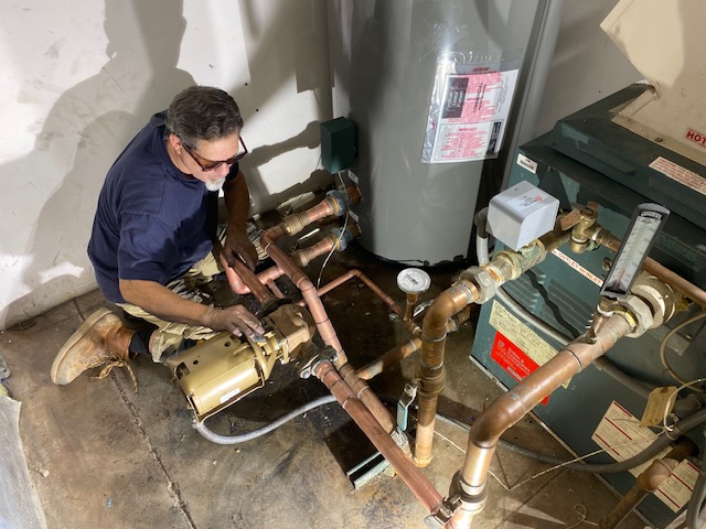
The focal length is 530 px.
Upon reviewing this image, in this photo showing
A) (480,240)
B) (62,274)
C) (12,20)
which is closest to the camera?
(480,240)

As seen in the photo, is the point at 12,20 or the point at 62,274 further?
the point at 62,274

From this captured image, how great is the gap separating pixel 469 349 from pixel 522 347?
1.05 feet

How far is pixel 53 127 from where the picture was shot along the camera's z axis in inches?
60.4

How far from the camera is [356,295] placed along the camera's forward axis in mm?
1909

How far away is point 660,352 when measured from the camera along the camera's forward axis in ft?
3.34

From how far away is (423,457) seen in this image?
1.36 meters

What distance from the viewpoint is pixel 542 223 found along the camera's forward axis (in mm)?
941

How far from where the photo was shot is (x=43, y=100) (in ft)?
4.85

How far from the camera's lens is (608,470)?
132 centimetres

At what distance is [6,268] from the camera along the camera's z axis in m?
1.71

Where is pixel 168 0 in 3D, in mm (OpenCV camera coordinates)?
(-529, -756, 1503)

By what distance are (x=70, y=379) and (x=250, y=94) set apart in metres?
1.11

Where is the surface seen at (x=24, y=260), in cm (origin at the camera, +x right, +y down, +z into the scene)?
(-108, -1, 173)

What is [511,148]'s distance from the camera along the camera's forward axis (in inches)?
62.9

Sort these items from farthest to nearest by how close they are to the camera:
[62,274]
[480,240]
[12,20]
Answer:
[62,274], [12,20], [480,240]

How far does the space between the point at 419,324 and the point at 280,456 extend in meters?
0.56

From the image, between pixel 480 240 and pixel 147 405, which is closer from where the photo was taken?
pixel 480 240

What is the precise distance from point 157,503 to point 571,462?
1111 millimetres

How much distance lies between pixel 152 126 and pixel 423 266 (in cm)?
101

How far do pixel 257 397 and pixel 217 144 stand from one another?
81cm

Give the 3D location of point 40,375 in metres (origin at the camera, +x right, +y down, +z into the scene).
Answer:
(-1.02, 0.36, 1.71)
